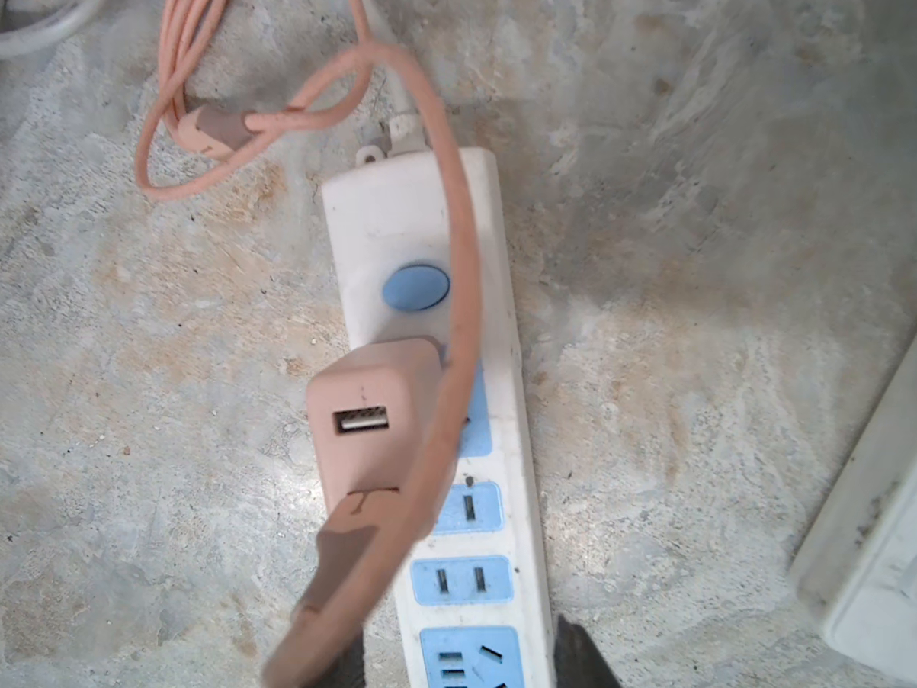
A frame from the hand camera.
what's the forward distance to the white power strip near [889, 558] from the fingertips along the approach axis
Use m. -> 0.05 meters
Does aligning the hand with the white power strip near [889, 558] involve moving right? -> Yes
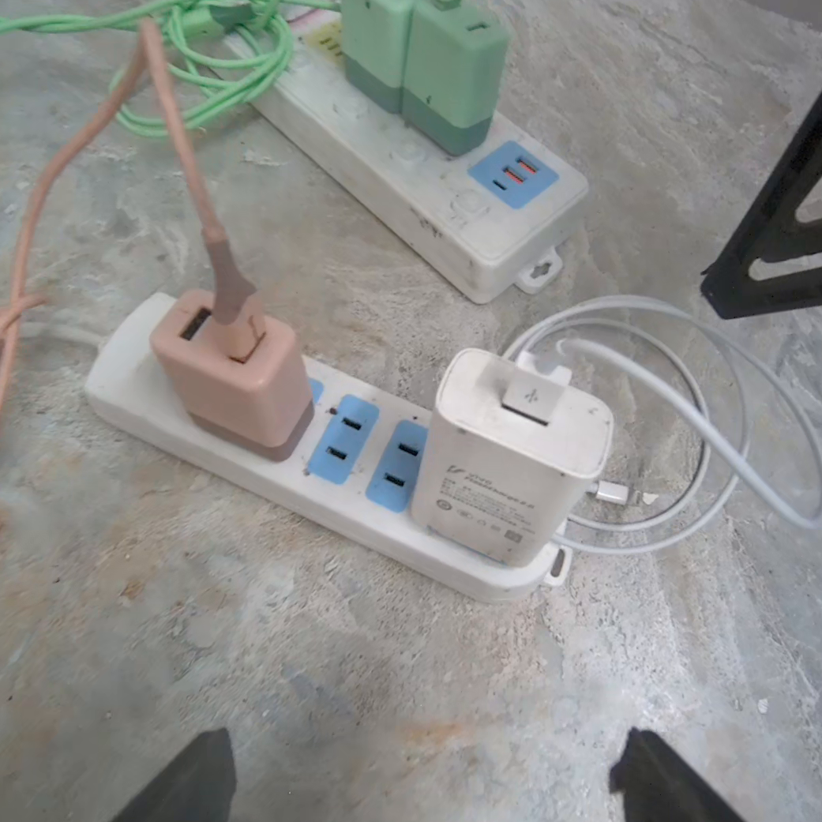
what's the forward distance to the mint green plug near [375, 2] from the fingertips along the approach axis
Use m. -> 0.23 meters
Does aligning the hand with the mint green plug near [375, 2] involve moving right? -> No
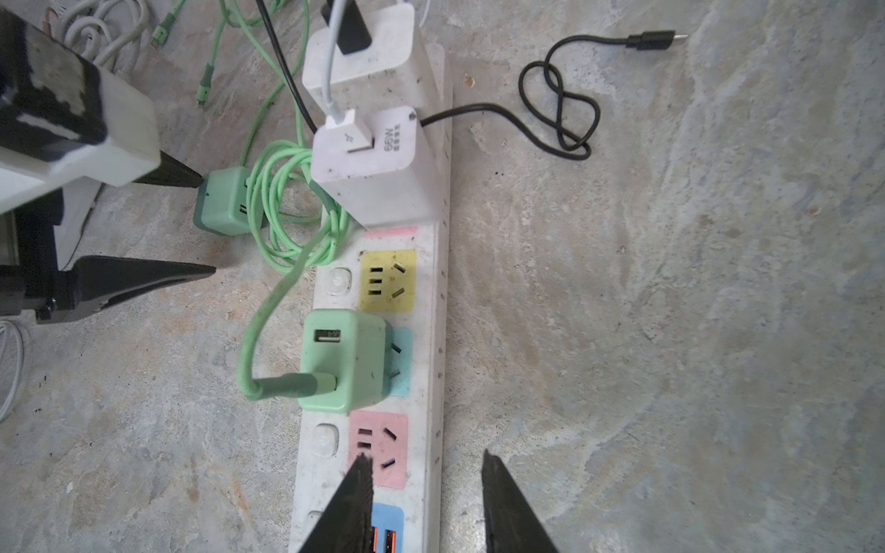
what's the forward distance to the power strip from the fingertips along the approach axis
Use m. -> 0.06 meters
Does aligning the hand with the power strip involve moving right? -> No
